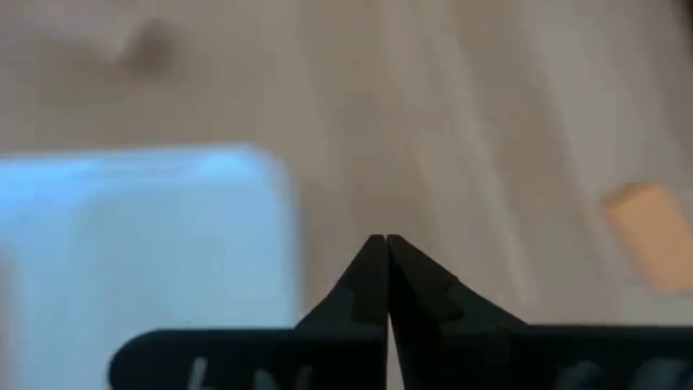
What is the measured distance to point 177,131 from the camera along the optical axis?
22.5 centimetres

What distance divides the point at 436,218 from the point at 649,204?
5.19 inches

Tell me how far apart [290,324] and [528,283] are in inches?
6.10

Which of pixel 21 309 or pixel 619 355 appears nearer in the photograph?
pixel 619 355

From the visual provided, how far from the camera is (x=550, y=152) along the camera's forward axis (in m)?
0.22

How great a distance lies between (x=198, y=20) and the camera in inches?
8.85

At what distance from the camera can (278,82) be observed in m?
0.22

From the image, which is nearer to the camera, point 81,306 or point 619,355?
point 619,355

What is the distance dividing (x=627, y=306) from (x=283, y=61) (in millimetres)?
274

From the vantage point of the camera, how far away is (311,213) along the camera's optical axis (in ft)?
0.73

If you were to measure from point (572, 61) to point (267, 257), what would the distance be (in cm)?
23.3

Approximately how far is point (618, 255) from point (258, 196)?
23.5cm

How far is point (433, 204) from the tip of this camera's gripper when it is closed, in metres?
0.12

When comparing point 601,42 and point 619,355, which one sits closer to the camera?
point 619,355

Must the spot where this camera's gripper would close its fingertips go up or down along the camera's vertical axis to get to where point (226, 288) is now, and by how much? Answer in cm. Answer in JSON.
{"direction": "down", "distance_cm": 4.0}

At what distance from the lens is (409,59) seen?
0.735 feet

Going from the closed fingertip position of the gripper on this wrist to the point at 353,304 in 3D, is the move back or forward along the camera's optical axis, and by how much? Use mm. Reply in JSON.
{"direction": "back", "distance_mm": 46}

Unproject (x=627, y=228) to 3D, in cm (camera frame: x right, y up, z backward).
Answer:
(18.0, -2.1, -22.0)

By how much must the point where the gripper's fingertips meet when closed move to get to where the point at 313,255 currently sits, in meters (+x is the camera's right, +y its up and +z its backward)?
(-0.031, -0.020, -0.112)

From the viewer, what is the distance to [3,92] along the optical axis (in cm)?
22.6

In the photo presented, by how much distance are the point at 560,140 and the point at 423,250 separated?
0.11m

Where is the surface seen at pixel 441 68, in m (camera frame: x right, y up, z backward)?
(0.062, 0.081, -0.224)

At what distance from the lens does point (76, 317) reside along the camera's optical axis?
22.2cm

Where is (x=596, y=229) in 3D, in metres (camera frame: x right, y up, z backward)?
(0.162, -0.022, -0.223)

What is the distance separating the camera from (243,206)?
21.9cm
